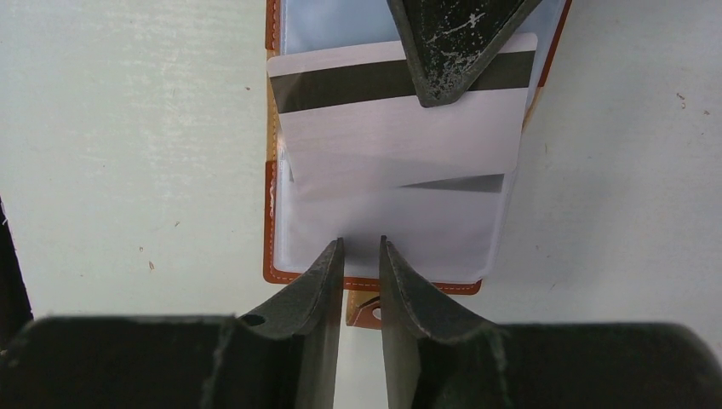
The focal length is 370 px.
Seen from the camera, the spot at pixel (x=654, y=189) lies at a depth of 0.173 meters.
The camera's distance to the spot at pixel (x=566, y=183) comes out to 0.168 meters.
Given the spot at pixel (x=169, y=65) and the spot at pixel (x=117, y=233), the farther one from the lens is the spot at pixel (x=117, y=233).
The spot at pixel (x=209, y=302) lies at roughly 0.175 meters from the camera.
The spot at pixel (x=460, y=273) and the spot at pixel (x=428, y=92) differ in depth, and the closer of them is the spot at pixel (x=428, y=92).
The distance separating the spot at pixel (x=169, y=65) and the spot at pixel (x=428, y=92) is roughly 0.097 meters.
